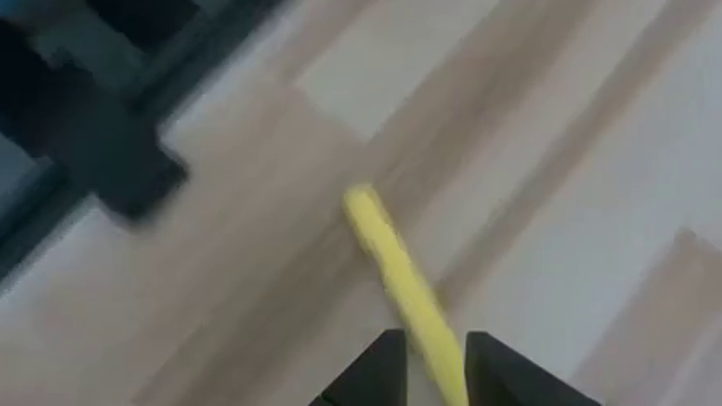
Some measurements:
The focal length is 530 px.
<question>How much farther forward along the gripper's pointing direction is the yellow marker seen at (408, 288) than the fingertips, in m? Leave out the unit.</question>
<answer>0.035</answer>
